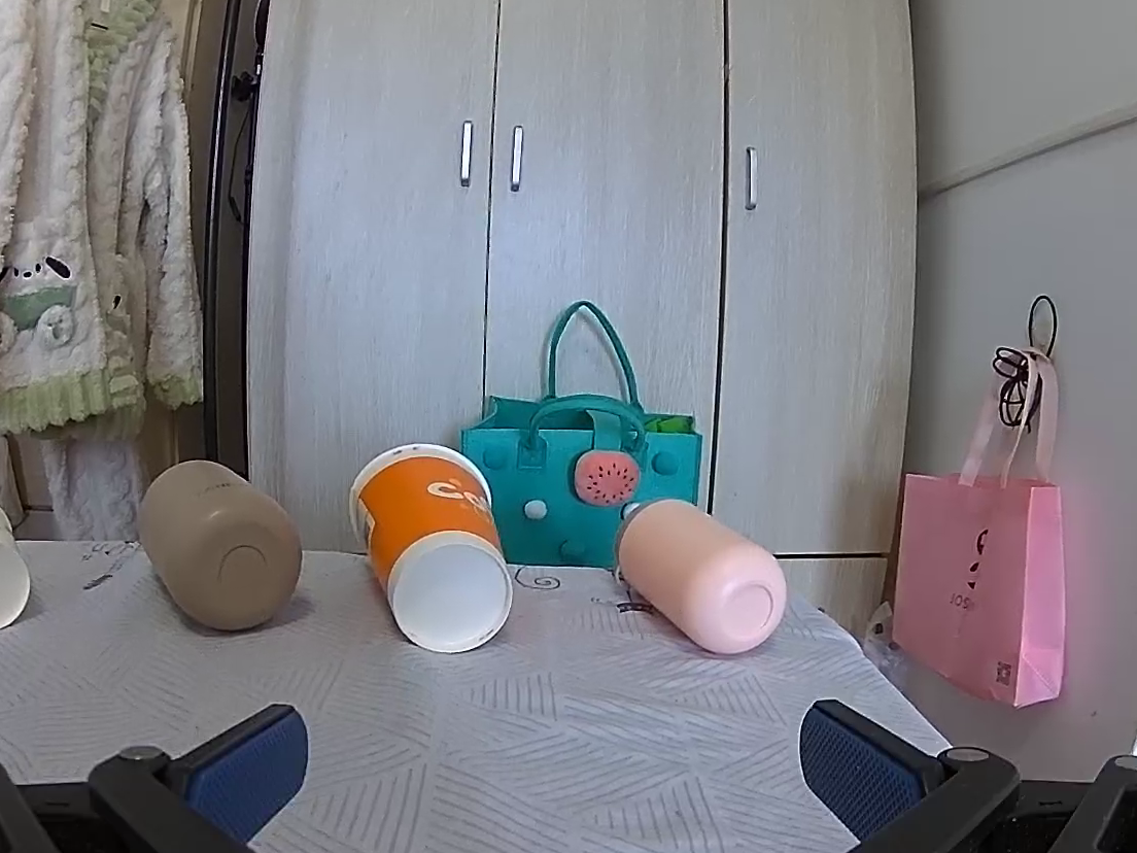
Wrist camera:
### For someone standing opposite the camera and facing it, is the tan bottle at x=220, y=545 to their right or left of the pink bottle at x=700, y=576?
right

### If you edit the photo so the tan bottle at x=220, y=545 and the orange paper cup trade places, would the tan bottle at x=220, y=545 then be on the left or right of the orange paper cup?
right

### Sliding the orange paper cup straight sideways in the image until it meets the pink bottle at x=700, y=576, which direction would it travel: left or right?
right

